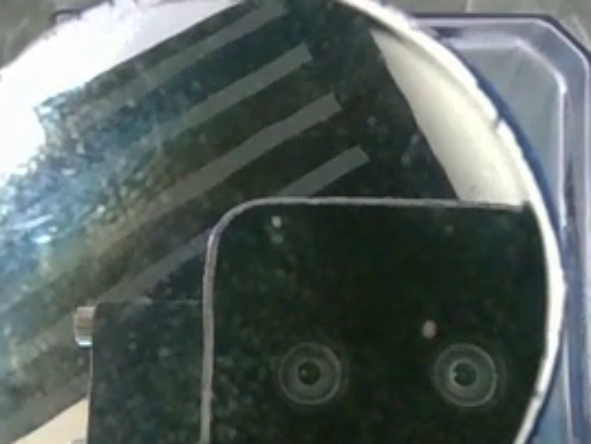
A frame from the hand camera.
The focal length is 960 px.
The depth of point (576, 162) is 10.1 cm.
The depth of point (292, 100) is 7.9 cm.
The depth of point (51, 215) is 8.0 cm.
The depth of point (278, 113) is 7.9 cm.
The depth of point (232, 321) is 7.8 cm.
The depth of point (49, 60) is 8.0 cm.
